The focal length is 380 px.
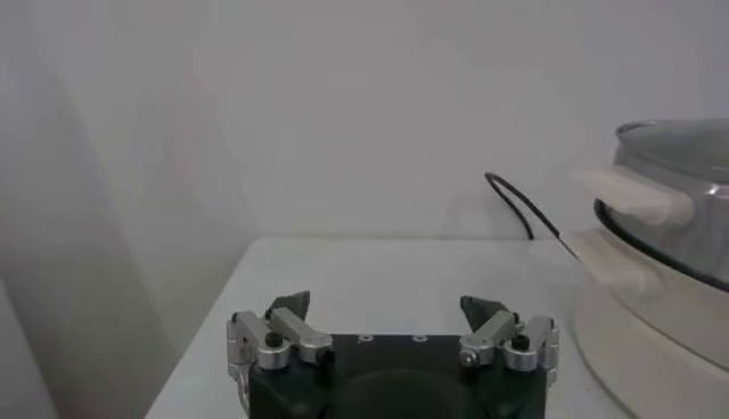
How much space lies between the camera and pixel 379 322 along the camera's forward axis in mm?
410

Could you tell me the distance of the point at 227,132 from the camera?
528 mm

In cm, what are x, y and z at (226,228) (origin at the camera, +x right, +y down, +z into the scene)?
(-21.5, 1.9, 58.2)

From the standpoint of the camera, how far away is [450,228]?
595mm

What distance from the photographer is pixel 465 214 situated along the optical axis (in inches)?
23.10

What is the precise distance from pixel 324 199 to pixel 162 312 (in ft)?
1.134

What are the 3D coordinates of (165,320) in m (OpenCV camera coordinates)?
(-0.341, 0.179, 0.640)

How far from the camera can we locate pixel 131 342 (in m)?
0.654

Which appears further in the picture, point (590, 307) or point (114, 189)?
point (114, 189)

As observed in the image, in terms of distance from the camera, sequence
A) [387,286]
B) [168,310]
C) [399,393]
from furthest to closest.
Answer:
1. [168,310]
2. [387,286]
3. [399,393]

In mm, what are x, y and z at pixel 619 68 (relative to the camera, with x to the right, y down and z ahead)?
(349, -202, 511)

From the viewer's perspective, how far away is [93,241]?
58.4 centimetres

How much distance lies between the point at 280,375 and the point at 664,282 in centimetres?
27.2

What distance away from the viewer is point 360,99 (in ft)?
1.689

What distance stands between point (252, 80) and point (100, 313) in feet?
1.559

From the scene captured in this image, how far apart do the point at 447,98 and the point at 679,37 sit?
1.041 feet

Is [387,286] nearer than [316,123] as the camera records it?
Yes

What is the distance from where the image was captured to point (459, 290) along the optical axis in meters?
0.468

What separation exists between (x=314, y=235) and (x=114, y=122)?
32.2 cm

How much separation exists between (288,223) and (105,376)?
1.509 ft

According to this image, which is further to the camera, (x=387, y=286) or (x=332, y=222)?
(x=332, y=222)

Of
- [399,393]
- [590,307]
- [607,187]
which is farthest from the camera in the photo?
[590,307]

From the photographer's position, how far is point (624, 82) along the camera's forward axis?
1.704 feet
